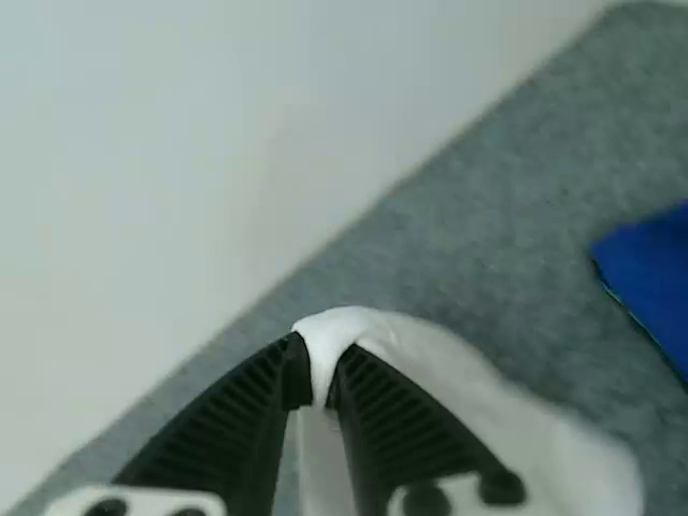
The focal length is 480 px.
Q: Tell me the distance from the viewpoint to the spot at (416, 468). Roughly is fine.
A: 3 inches, roughly.
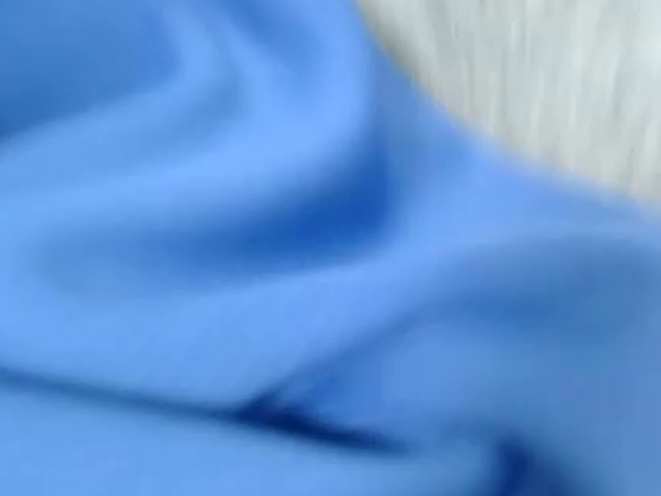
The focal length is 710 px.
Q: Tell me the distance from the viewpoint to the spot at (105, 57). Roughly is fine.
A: 5 inches, roughly.
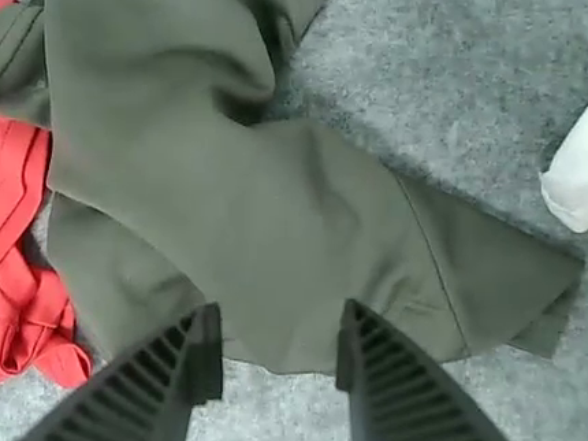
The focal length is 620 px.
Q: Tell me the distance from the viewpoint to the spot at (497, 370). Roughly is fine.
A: 10 inches, roughly.
